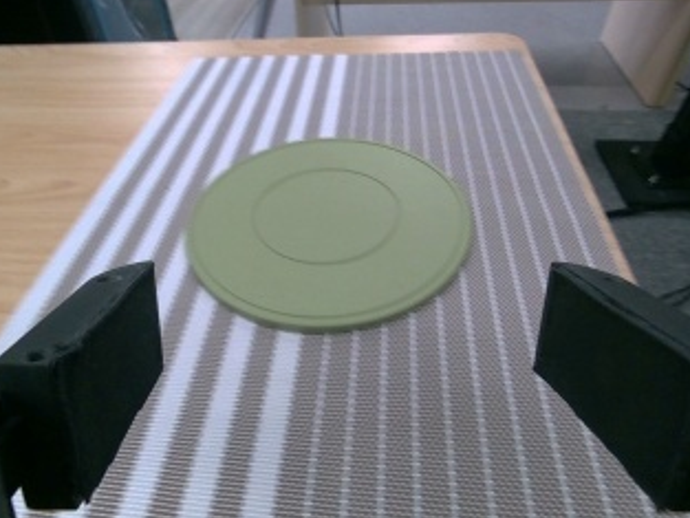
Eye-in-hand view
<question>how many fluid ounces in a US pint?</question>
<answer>16 fluid ounces</answer>
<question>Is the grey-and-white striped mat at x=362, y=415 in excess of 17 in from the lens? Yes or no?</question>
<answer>no</answer>
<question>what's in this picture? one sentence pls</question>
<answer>A round, flat green disc lies on a striped grey-and-white mat on a wooden table, with two black gripper fingers at the lower edges.</answer>
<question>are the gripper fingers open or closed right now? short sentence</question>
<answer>The gripper fingers are open.</answer>
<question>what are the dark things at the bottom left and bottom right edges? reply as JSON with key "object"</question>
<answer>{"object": "gripper fingers"}</answer>
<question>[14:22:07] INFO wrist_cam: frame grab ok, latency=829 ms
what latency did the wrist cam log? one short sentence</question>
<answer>The logged latency was 829 ms.</answer>
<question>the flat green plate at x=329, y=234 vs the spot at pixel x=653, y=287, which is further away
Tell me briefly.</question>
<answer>The more distant is the spot at pixel x=653, y=287.</answer>
